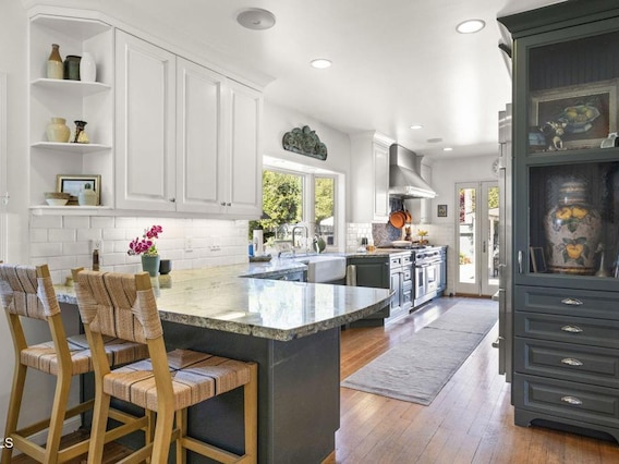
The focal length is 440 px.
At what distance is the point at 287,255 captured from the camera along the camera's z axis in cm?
497

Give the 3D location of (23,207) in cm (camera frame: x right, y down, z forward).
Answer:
(-157, -13, 243)

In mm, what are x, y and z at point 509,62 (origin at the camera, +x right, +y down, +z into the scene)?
(1482, -1255, 3241)

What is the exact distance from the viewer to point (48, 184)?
8.38ft

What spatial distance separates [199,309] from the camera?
176cm

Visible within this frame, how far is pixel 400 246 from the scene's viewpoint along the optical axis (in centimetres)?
676

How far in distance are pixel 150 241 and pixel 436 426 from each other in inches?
85.2

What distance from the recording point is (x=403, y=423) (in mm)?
2714

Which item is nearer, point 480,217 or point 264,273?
point 264,273

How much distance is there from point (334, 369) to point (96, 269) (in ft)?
5.02

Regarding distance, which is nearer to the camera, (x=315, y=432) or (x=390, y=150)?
(x=315, y=432)

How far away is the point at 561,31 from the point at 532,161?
76 centimetres

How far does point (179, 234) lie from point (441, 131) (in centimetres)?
389

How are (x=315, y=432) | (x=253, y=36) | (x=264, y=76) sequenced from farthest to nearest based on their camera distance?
1. (x=264, y=76)
2. (x=253, y=36)
3. (x=315, y=432)

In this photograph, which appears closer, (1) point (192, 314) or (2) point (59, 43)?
(1) point (192, 314)

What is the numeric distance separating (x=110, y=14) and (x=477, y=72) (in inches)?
108

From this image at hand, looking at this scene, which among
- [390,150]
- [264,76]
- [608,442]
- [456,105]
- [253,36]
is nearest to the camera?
[608,442]

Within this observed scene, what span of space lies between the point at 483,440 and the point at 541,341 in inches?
26.5

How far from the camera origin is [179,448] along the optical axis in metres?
1.97

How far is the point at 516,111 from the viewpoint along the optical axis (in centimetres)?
266

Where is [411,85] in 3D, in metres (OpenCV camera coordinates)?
(0.92, -1.32, 3.94)

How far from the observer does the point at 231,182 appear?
135 inches

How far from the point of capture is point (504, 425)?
2680mm
